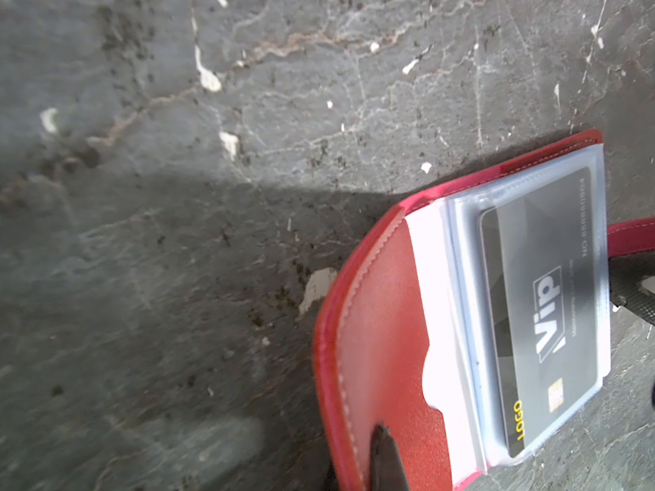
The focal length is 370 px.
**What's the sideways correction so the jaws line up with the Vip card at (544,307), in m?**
right: 0.062 meters

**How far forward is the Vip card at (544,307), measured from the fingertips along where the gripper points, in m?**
0.043 meters

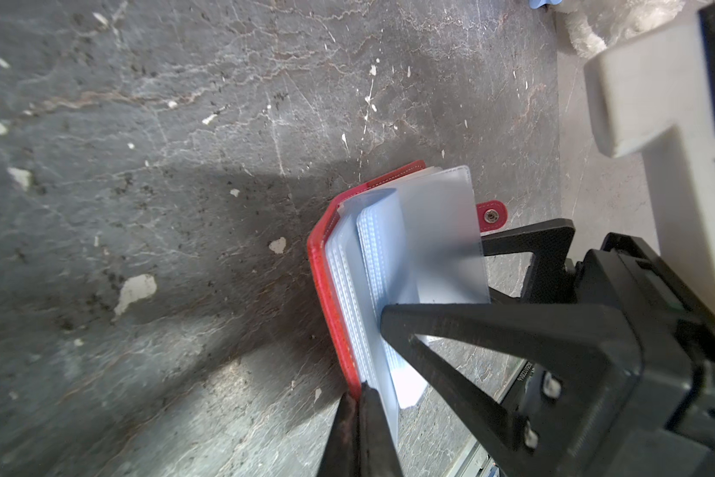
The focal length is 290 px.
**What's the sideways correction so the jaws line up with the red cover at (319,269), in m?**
left: 0.011 meters

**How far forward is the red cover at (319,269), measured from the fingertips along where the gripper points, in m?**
0.013 meters

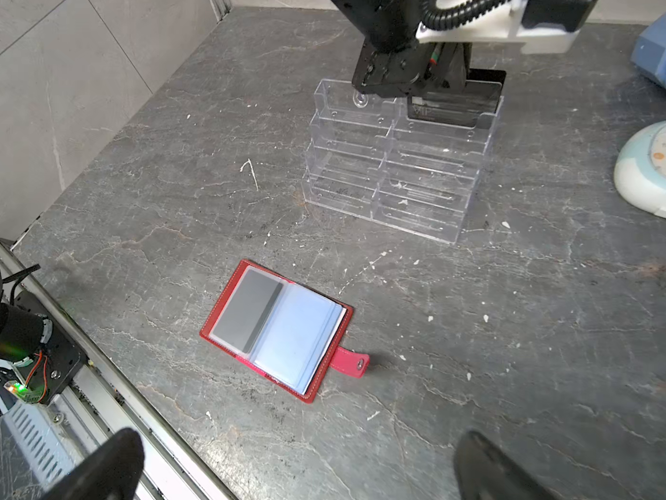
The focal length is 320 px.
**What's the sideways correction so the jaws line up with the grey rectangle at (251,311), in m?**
left: 0.055 meters

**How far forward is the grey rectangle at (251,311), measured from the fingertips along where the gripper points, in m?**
0.253 meters

